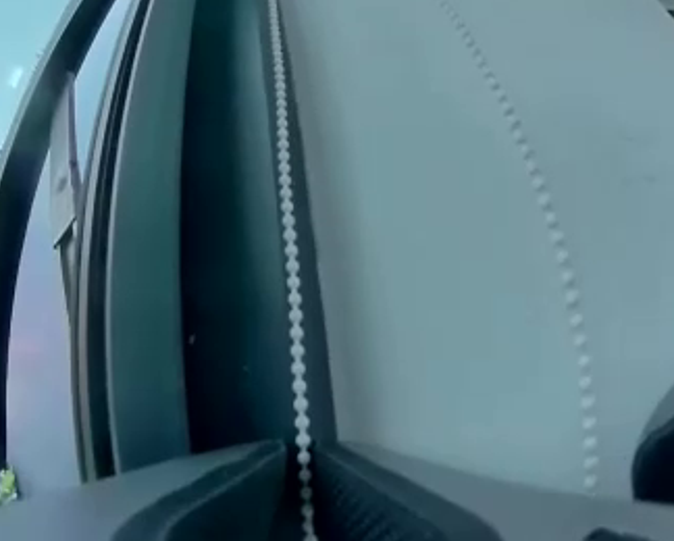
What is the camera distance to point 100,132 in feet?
0.341

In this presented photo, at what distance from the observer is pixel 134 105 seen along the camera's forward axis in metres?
0.103

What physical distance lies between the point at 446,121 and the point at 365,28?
9.4 centimetres

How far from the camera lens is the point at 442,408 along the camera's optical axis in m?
0.120

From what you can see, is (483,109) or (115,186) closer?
(115,186)

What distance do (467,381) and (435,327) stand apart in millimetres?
26

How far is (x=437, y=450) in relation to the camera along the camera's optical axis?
4.59 inches

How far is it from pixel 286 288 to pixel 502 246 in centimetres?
9.0

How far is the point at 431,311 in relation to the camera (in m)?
0.131

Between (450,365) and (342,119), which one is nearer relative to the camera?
(450,365)

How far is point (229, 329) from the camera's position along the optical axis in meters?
0.119

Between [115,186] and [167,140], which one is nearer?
[115,186]

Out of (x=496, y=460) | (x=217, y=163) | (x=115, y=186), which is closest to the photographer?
(x=115, y=186)

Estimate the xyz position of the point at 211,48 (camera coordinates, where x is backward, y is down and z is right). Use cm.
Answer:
(-15.7, -13.4, -7.1)

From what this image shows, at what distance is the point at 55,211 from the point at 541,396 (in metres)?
0.270

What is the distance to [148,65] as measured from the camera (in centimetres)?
11.3

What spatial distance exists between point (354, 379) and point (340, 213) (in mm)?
79

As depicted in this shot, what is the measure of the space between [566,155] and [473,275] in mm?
70

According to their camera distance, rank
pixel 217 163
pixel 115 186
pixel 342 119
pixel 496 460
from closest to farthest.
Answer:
1. pixel 115 186
2. pixel 496 460
3. pixel 217 163
4. pixel 342 119

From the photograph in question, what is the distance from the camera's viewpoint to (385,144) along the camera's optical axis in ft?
0.502

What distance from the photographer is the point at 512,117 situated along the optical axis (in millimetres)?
145

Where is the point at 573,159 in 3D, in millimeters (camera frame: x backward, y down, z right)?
(-121, -50, 105)

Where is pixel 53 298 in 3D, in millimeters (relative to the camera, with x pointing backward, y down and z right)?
(-168, 17, -199)
